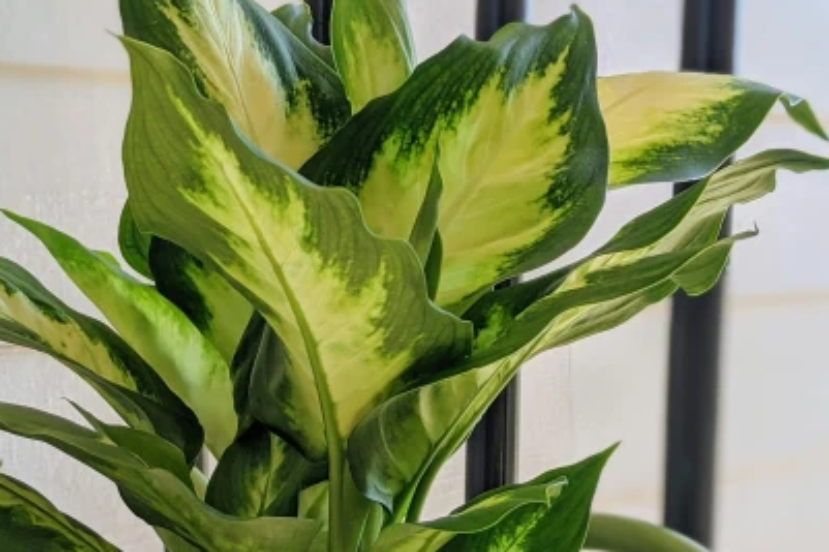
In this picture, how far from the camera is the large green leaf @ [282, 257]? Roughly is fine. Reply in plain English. 677 millimeters, roughly.
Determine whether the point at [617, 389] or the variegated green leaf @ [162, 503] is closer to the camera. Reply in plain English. The variegated green leaf @ [162, 503], I think.
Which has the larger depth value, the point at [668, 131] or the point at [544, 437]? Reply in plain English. Farther: the point at [544, 437]
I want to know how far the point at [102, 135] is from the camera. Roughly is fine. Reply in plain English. Around 1381 millimeters.
